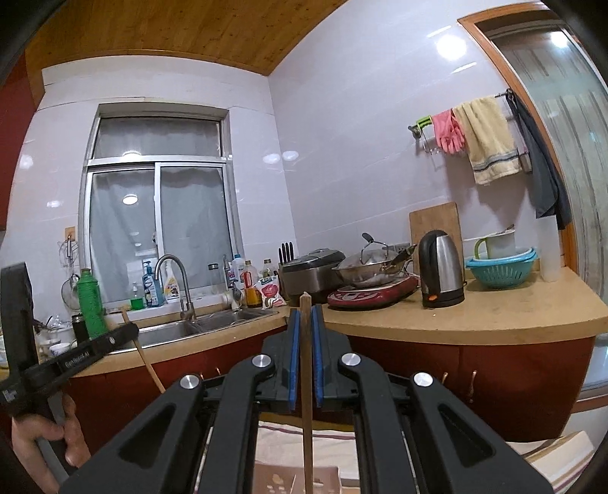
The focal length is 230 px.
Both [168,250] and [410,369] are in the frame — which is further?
[168,250]

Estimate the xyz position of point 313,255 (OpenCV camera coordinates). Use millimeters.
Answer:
(43, -7, 1149)

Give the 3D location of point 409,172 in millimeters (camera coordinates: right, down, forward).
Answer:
(524, -420, 1032)

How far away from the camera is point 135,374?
56.4cm

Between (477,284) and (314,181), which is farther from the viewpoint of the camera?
(314,181)

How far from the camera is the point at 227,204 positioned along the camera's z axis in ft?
5.388

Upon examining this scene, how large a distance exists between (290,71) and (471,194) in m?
1.830

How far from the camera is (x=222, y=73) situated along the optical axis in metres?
1.557

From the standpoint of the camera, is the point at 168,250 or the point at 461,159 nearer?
the point at 461,159

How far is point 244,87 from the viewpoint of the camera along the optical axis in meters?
1.693

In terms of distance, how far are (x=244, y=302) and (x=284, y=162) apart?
1.169 meters

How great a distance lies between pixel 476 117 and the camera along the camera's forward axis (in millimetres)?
627

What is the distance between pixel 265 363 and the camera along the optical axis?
7.7cm

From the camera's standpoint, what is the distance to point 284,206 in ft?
5.878

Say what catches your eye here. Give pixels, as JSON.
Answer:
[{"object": "darker chopstick", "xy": [306, 388]}]

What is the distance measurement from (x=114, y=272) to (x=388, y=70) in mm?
2091

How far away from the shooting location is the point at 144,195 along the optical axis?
4.289ft

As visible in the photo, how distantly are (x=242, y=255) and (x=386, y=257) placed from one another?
3.342ft
